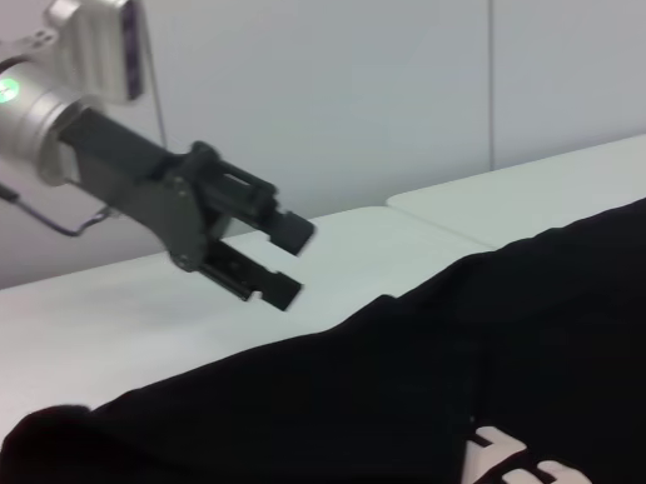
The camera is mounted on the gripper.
Give me the depth of the spot at 361,33.
A) 33 inches
B) 19 inches
A
Where along the depth axis is the spot at 142,472, counting from the camera?
A) 16 inches
B) 8 inches
A
Depth estimate for the spot at 29,323, please.
A) 86 inches
B) 46 inches
C) 13 inches
D) 25 inches
D
What's the depth of the spot at 550,199 in this frame?
A) 50 inches
B) 31 inches
C) 20 inches
D) 12 inches
B
Does the spot at 202,444 appear deeper in the image than the spot at 336,58?
A) No
B) Yes
A
